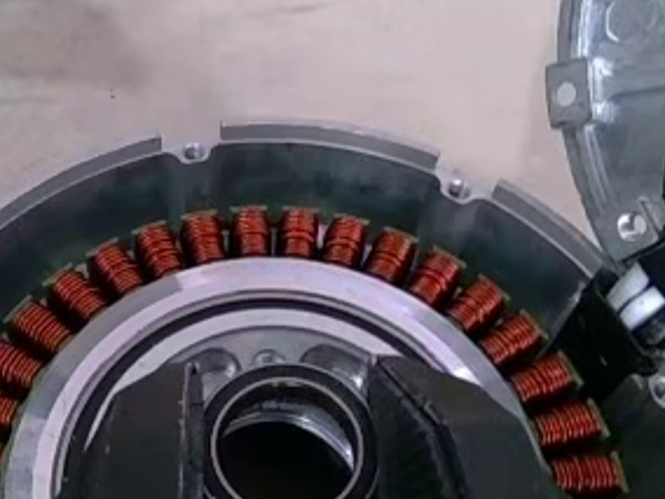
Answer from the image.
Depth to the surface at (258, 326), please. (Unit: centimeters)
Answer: 10.8 centimeters.
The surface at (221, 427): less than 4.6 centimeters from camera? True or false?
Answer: False.
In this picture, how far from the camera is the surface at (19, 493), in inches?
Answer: 3.8 inches.
